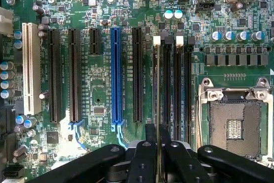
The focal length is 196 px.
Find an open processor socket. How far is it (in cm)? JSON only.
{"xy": [236, 122], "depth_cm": 19.2}
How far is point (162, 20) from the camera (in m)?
0.192
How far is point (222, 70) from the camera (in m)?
0.192
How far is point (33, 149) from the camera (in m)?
0.197
